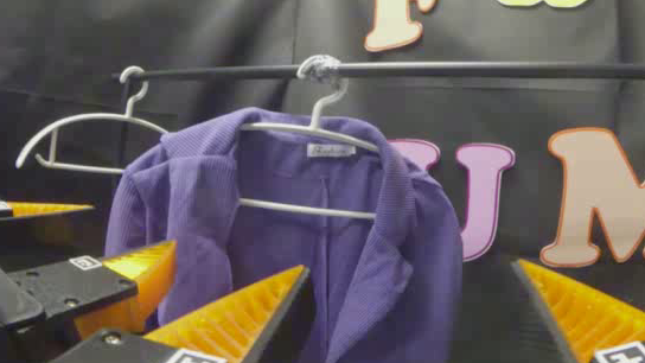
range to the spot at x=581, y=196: 22.3 inches
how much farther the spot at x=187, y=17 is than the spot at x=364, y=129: 15.1 inches
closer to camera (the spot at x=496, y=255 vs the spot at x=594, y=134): The spot at x=594, y=134
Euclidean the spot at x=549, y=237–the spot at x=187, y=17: 38.7 inches
